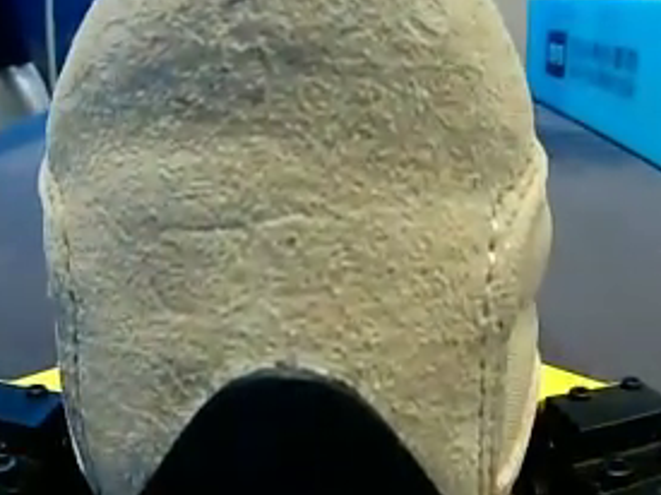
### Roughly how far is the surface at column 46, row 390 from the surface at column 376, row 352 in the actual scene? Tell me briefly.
approx 2.6 inches

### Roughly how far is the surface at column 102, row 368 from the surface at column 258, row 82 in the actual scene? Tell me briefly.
approx 1.9 inches

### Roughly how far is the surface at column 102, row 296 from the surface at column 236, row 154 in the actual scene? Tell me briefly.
approx 1.2 inches

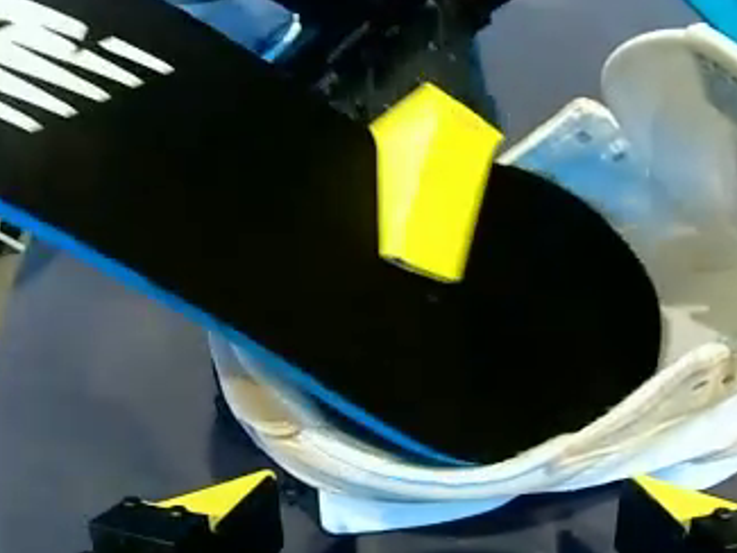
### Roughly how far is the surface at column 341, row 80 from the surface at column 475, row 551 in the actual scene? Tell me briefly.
approx 7.2 inches

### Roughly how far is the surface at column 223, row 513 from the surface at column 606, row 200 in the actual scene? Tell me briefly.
approx 5.5 inches

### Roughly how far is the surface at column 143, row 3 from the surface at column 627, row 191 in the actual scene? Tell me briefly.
approx 5.5 inches

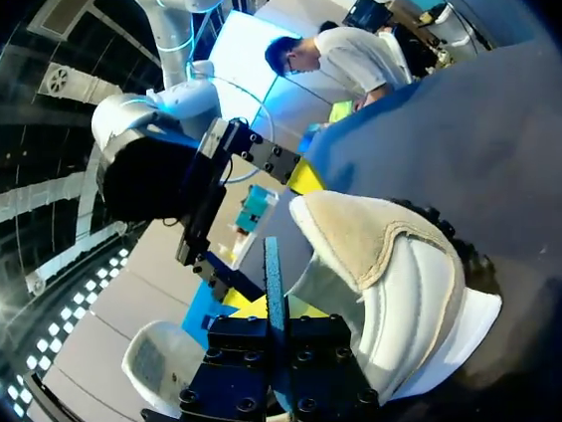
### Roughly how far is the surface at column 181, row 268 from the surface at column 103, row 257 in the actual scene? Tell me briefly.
approx 187.8 inches

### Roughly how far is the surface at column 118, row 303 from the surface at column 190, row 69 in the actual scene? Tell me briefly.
approx 92.7 inches

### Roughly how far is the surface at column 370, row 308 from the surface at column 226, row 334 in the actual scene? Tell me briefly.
approx 2.1 inches

